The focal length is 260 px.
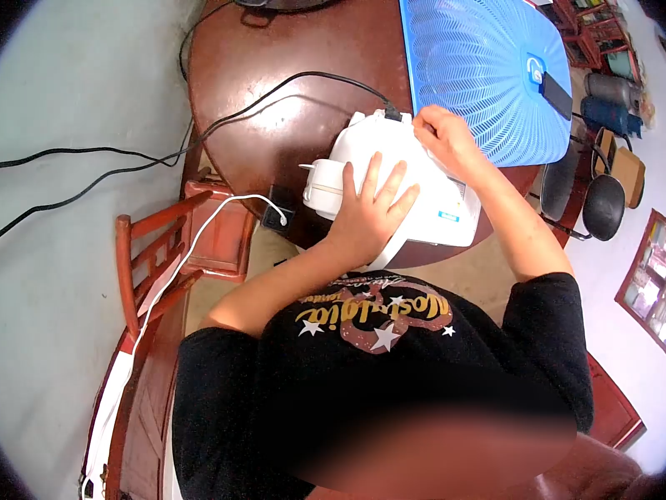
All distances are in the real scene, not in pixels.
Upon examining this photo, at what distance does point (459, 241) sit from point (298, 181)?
1.218 feet

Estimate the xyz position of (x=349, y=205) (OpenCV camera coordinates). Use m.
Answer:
(0.022, -0.060, 0.341)

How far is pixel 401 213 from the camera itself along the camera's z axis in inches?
13.27

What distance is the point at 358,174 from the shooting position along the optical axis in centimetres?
34.9

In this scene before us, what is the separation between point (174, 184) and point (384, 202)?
0.77 m

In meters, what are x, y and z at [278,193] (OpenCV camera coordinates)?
(-0.125, -0.130, 0.572)

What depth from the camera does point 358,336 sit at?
24.2 centimetres

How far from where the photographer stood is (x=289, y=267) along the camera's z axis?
1.083 feet

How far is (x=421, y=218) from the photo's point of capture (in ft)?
1.17

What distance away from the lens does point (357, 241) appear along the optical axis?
1.102 feet

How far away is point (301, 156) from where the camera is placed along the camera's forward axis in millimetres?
542

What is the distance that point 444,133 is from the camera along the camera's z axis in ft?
0.92

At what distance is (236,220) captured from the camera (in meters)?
0.89

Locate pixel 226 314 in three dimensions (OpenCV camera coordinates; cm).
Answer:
(-13.3, 8.0, 29.3)
